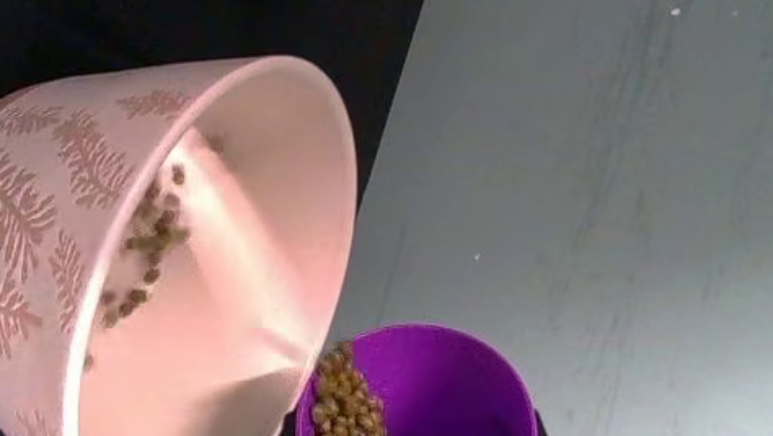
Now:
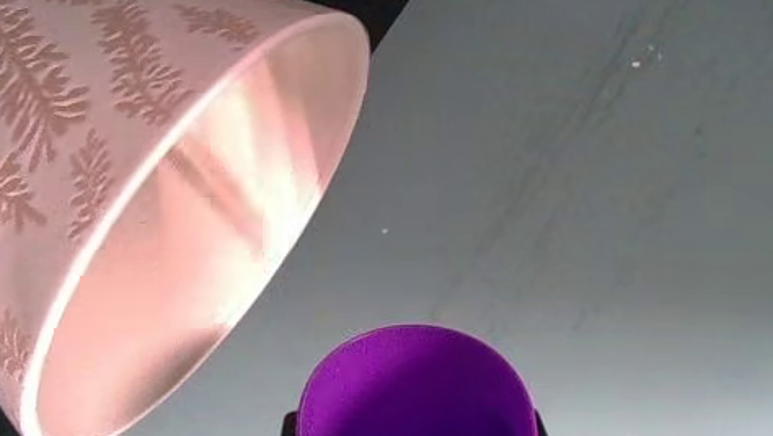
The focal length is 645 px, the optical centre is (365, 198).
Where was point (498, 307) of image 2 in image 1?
[616, 299]
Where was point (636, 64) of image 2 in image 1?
[676, 11]
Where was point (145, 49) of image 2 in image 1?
[94, 146]
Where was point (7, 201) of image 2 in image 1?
[12, 315]
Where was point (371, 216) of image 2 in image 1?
[458, 248]
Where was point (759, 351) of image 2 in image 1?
out of view
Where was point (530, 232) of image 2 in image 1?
[624, 213]
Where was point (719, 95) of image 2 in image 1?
out of view
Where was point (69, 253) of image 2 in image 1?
[66, 344]
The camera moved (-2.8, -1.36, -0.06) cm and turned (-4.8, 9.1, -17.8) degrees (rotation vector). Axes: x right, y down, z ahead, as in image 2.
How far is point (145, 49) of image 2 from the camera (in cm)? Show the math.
Match in image 1: (94, 146)
Lens distortion: small
Corrected for the turn = (94, 146) rotated by (4.8, -9.1, 17.8) degrees = (1, -21)
Disparity in x = 1 - 145 = -144 px
Pixels from centre = 1 - 365 = -364 px
Depth = (focal length * move right - pixels from centre * move ahead) / disparity = (645 * (-2.8) - (-364) * (-0.06)) / (-144) = (-1806 - 21.84) / (-144) = -1827.84 / (-144) = 12.7 cm
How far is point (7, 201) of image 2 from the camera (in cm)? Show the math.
Match in image 1: (12, 315)
Lens distortion: small
Corrected for the turn = (12, 315) rotated by (4.8, -9.1, 17.8) degrees = (-145, 129)
Disparity in x = -145 - 7 = -152 px
Pixels from centre = -145 - 365 = -510 px
Depth = (focal length * move right - pixels from centre * move ahead) / disparity = (645 * (-2.8) - (-510) * (-0.06)) / (-152) = (-1806 - 30.6) / (-152) = -1836.6 / (-152) = 12.1 cm
